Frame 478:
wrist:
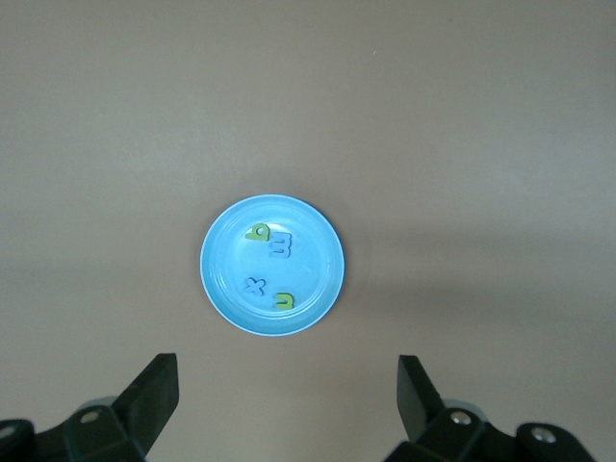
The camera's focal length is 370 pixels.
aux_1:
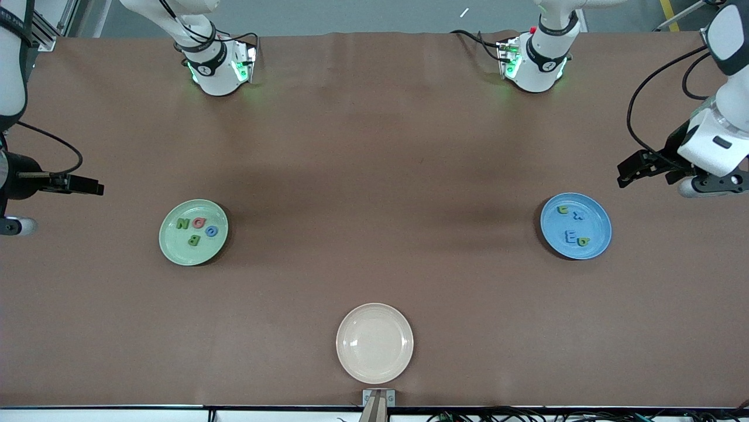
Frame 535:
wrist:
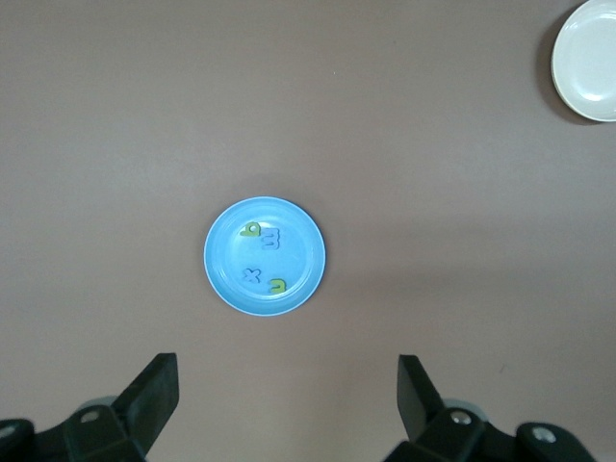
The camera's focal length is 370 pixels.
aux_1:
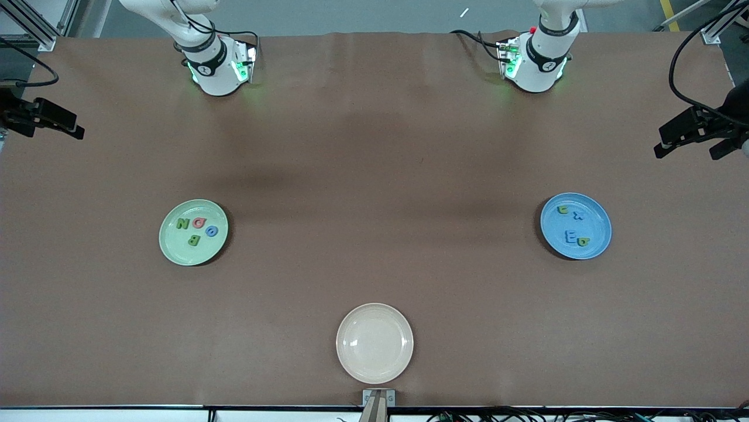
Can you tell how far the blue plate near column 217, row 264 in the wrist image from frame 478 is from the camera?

Around 21.0 inches.

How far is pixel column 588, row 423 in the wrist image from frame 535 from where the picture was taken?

Roughly 27.2 inches.

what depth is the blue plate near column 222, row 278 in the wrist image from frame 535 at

24.9 inches, roughly.

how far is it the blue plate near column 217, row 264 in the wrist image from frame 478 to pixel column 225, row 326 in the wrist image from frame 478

Roughly 3.8 inches in a straight line.

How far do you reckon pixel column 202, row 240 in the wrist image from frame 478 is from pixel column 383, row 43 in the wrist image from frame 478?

Looks like 14.6 inches.

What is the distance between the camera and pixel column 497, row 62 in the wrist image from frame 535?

Roughly 24.4 inches.

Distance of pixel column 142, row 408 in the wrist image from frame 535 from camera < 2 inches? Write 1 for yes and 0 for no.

0

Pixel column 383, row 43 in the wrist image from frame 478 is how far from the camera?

It's roughly 19.9 inches from the lens.

